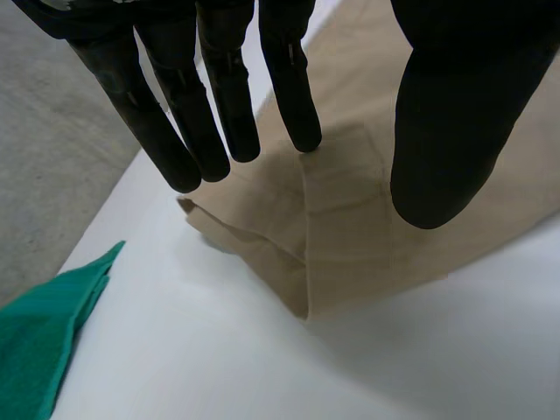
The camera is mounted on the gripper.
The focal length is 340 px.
- For the spot at (x=102, y=292) and the spot at (x=5, y=213), whose distance to the camera is larger?
- Between the spot at (x=102, y=292) and the spot at (x=5, y=213), the more distant from the lens is the spot at (x=5, y=213).
- Tell me how far into the scene the spot at (x=120, y=311) sits, measured from the camera.
- The range from the camera to the spot at (x=120, y=311) is 29.2 cm.
- Verify: the spot at (x=59, y=172) has smaller depth from the camera than the spot at (x=123, y=314). Write 1 for yes and 0 for no.
- 0
- Between the spot at (x=43, y=403) and the spot at (x=30, y=185), which is nearer the lens?
- Between the spot at (x=30, y=185) and the spot at (x=43, y=403), the one that comes first in depth is the spot at (x=43, y=403).
- How much is the distance from the spot at (x=123, y=314) to the spot at (x=30, y=185)?
- distance from the spot at (x=123, y=314) to the spot at (x=30, y=185) is roughly 30.1 cm
- How far is the spot at (x=120, y=311) away from the spot at (x=43, y=403)?
- Between the spot at (x=120, y=311) and the spot at (x=43, y=403), the distance is 9.0 cm.
